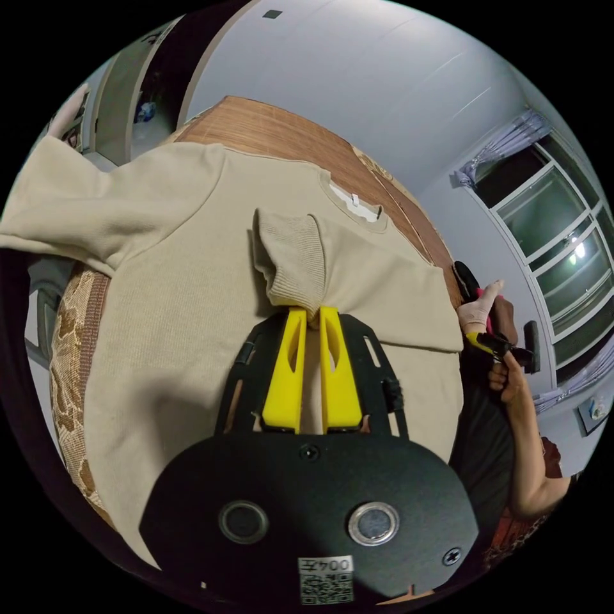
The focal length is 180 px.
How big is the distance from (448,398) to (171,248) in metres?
0.508

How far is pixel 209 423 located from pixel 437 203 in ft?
9.389

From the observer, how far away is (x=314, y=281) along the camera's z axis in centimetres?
14.9

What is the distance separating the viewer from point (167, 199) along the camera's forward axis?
0.420ft

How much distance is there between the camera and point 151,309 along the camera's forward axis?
0.101 m

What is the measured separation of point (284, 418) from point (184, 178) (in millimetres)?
263

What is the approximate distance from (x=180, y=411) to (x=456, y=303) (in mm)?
904

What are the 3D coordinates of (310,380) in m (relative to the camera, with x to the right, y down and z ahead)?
(0.001, 0.061, 0.158)

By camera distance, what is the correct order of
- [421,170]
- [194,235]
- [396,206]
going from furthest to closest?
1. [421,170]
2. [396,206]
3. [194,235]

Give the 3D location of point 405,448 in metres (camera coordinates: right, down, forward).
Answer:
(0.032, 0.045, 0.045)

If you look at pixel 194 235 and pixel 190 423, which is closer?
pixel 190 423

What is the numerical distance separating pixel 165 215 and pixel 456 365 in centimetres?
61.3

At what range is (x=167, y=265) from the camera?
11.7 centimetres

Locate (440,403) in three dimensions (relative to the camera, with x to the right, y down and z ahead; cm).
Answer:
(25.2, 17.3, 26.7)

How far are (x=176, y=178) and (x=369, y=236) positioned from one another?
1.113 feet

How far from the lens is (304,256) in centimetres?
15.4

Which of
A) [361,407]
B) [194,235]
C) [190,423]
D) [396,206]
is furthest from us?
[396,206]

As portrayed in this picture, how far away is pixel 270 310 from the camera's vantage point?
0.159m

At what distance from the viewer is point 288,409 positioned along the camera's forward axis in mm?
65

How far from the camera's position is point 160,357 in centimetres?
9.7

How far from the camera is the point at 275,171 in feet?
0.837

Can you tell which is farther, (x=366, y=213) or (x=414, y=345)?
(x=366, y=213)
